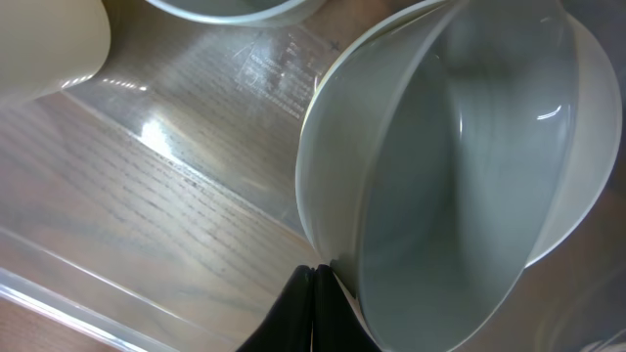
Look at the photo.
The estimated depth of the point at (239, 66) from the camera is 165 millimeters.
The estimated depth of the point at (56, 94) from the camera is 170 millimeters.
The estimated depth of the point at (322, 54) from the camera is 162 millimeters.
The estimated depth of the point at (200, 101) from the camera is 171 millimeters.
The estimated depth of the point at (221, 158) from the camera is 182 millimeters.
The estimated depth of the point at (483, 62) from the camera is 159 millimeters.
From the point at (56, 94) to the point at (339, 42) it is 155 millimeters.
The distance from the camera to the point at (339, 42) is 160 millimeters.
